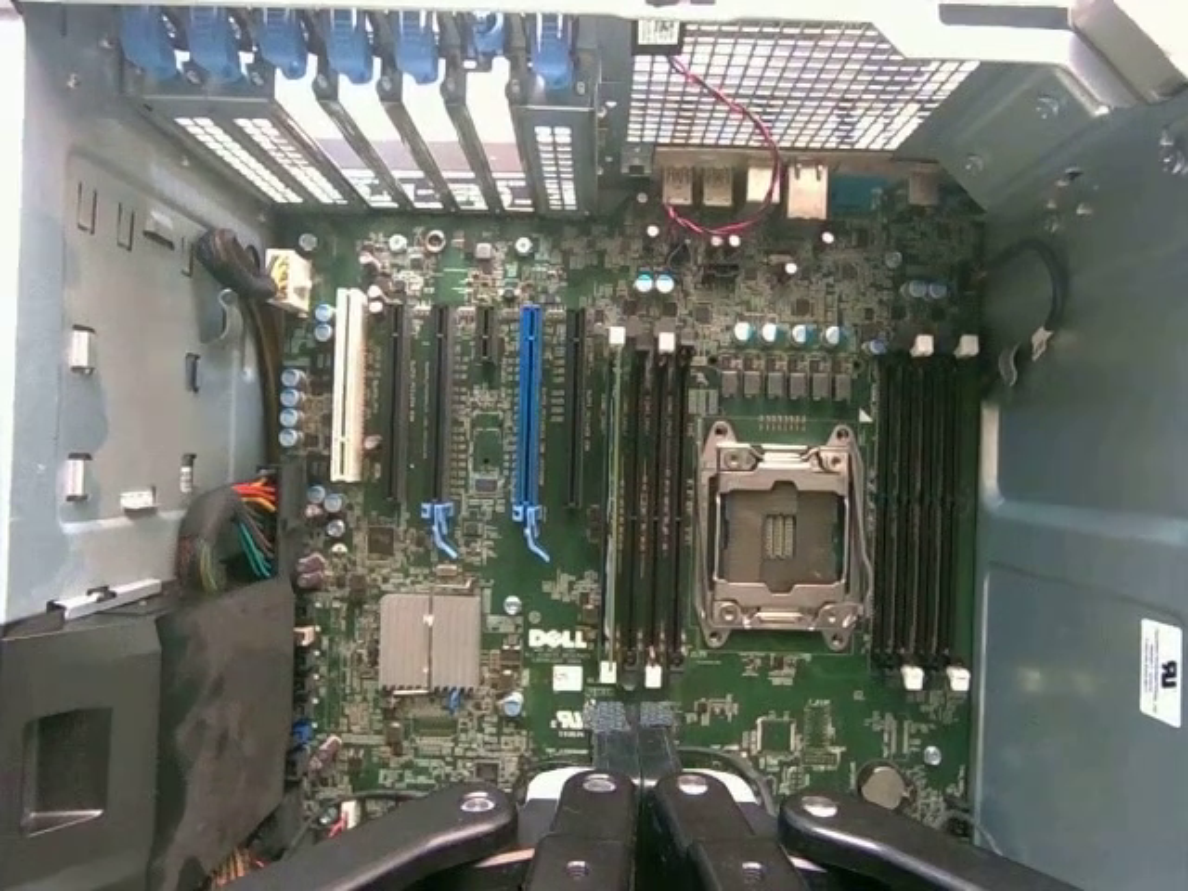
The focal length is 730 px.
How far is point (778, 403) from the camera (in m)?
0.34
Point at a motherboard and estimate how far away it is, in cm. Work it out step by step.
Pixel: (600, 502)
Edges: (309, 492), (971, 504)
Size in the image = √((971 - 309)² + (504 - 492)²) = 662 px
Real size ≈ 30.6 cm
Distance from the camera = focal length × real size / size in the image = 730 × 30.6 / 662 = 33.7 cm
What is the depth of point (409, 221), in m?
0.34
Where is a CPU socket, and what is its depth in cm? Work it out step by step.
Pixel: (782, 546)
Edges: (780, 629), (783, 443)
Size in the image = √((783 - 780)² + (629 - 443)²) = 186 px
Real size ≈ 8.5 cm
Distance from the camera = focal length × real size / size in the image = 730 × 8.5 / 186 = 33.4 cm
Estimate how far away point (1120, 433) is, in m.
0.25
